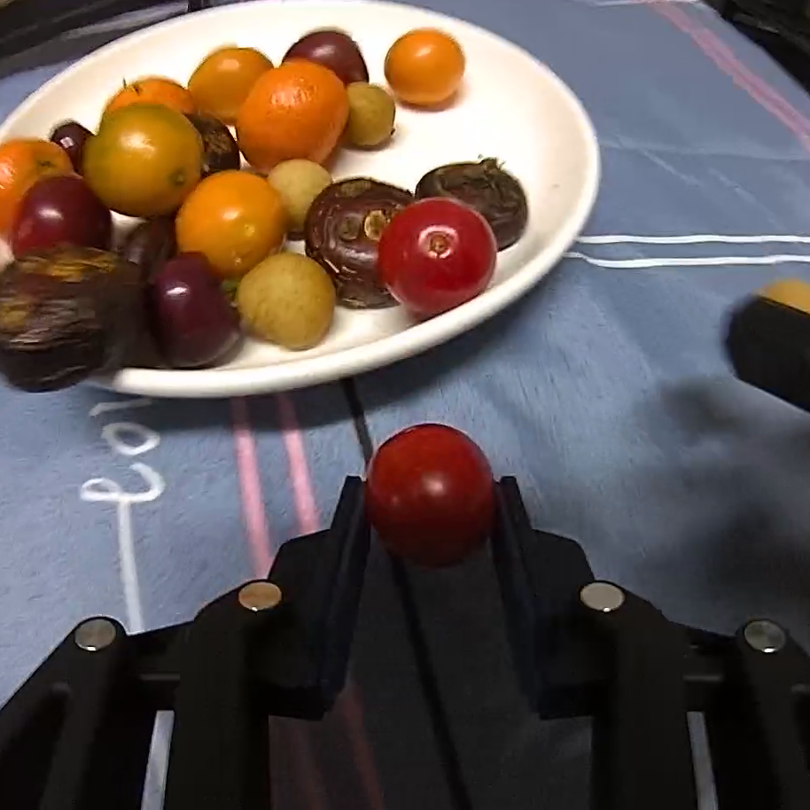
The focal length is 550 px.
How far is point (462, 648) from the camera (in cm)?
12.0
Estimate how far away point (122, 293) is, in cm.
11.0
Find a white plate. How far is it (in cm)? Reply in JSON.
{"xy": [549, 131], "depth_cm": 20.6}
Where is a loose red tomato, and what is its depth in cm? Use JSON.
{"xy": [430, 494], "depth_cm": 10.4}
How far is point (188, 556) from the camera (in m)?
0.126
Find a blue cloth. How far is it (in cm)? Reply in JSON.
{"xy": [658, 151], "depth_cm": 24.9}
